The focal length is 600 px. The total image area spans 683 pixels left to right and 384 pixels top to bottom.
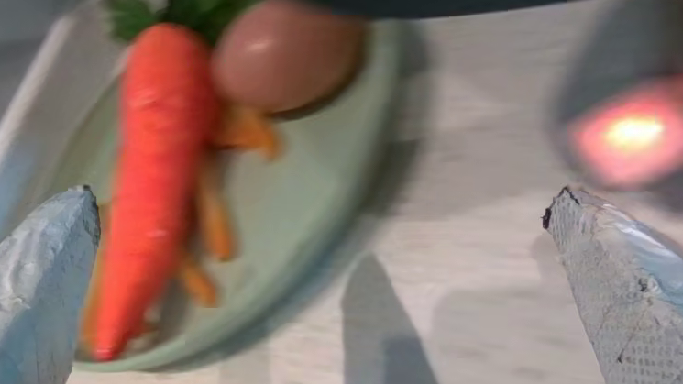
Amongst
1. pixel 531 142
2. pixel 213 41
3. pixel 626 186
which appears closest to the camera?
pixel 626 186

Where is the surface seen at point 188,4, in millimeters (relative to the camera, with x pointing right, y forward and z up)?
(-71, 273, 86)

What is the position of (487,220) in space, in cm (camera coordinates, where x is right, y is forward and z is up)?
(4.3, 18.2, -0.9)

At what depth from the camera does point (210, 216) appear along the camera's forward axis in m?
0.24

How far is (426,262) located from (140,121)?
130mm

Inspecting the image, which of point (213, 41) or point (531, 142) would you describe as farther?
point (213, 41)

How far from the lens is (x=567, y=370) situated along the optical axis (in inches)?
5.73

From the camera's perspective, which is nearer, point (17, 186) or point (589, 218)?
point (589, 218)

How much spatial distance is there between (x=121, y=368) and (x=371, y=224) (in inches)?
3.87

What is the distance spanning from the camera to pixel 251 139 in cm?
25.6

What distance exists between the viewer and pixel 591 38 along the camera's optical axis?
0.20 meters

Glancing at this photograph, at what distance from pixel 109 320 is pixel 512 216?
5.43 inches

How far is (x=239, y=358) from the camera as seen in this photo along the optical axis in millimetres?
202

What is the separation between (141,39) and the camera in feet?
0.84

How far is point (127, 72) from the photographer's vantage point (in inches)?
9.97

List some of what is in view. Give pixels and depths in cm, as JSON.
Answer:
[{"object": "carrot", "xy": [155, 171], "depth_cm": 22.8}]

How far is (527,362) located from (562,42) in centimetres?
10.9

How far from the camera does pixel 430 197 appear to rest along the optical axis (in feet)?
0.65
